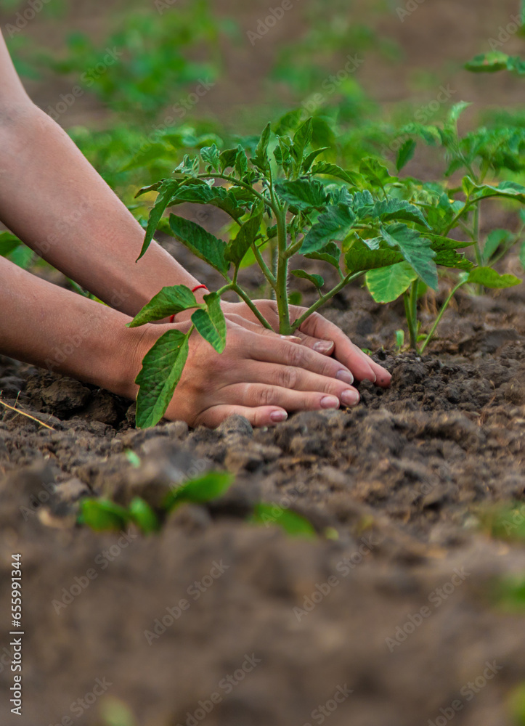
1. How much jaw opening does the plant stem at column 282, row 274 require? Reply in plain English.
Edge to edge, the plant stem at column 282, row 274 spans 8 millimeters.
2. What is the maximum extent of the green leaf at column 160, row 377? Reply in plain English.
The longest visible dimension of the green leaf at column 160, row 377 is 72 millimeters.
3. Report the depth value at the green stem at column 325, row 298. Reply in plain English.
The distance from the camera to the green stem at column 325, row 298 is 813 millimeters.
